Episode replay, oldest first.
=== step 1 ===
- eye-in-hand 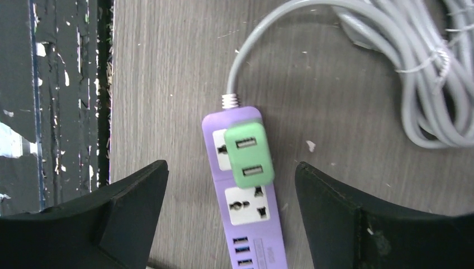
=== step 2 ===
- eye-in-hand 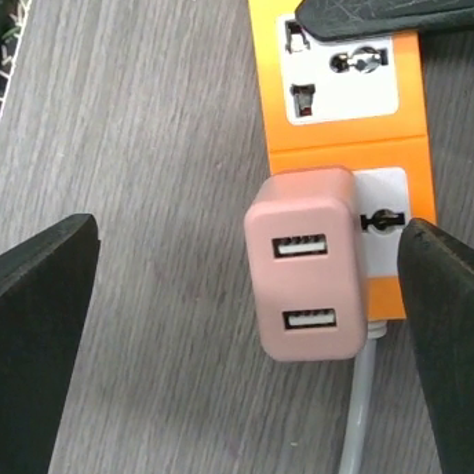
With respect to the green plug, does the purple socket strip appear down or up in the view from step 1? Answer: down
